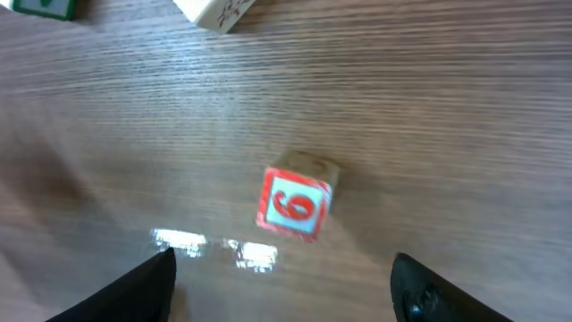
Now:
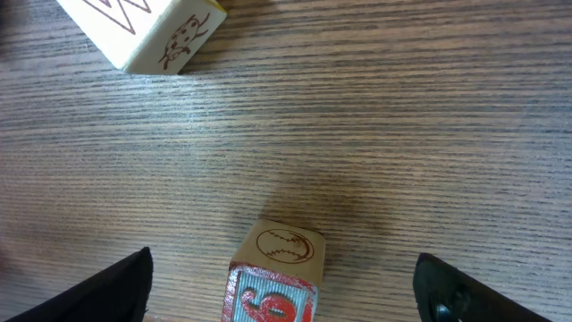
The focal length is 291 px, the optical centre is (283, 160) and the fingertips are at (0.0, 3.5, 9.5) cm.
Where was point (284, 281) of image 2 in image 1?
[306, 184]
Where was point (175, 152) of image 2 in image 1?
[221, 96]
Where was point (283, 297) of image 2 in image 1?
[305, 197]
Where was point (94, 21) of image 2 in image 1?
out of view
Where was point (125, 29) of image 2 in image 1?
out of view
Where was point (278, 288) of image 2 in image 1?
[301, 190]
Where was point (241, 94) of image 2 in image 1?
[276, 48]
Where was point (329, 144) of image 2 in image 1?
[344, 88]
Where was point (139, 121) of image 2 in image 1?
[195, 71]
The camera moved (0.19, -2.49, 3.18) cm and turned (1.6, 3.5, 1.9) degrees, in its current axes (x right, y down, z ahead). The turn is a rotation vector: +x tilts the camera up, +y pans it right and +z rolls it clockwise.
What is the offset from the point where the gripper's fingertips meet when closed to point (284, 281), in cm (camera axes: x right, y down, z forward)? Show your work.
In image 1: (306, 184)
Lens distortion: small
Corrected for the turn = (306, 184) rotated by (-1.6, -3.5, -1.9) degrees = (289, 192)
Shift in y = 192 - 281 = -89 px
Pixels from centre = 192 - 160 = 32 px
Depth = (focal length · move down - pixels from centre · move ahead) / shift = (291 · (-2.49) - 32 · 3.18) / (-89) = (-724.59 - 101.76) / (-89) = -826.35 / (-89) = 9.3 cm
Right of the camera = (x - centre x) · depth / focal length = (284 - 283) · 9.3 / 291 = 0.0 cm
Down from the camera = (y - centre y) · depth / focal length = (281 - 160) · 9.3 / 291 = 3.9 cm
Offset = (right, down, depth) - fingertips = (0.0, 3.9, 9.3) - (0.0, 3.5, 9.5) = (0.0, 0.4, -0.2) cm
Between the fingers? yes
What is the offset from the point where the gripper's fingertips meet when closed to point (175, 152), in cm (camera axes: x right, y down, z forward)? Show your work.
In image 1: (221, 96)
Lens distortion: small
Corrected for the turn = (221, 96) rotated by (-1.6, -3.5, -1.9) degrees = (201, 106)
Shift in y = 106 - 152 = -46 px
Pixels from centre = 106 - 160 = -54 px
Depth = (focal length · move down - pixels from centre · move ahead) / shift = (291 · (-2.49) - (-54) · 3.18) / (-46) = (-724.59 - (-171.72)) / (-46) = -552.87 / (-46) = 12.0 cm
Right of the camera = (x - centre x) · depth / focal length = (175 - 283) · 12.0 / 291 = -4.5 cm
Down from the camera = (y - centre y) · depth / focal length = (152 - 160) · 12.0 / 291 = -0.3 cm
Offset = (right, down, depth) - fingertips = (-4.5, -0.3, 12.0) - (0.0, 3.5, 9.5) = (-4.5, -3.8, 2.5) cm
Between the fingers? no
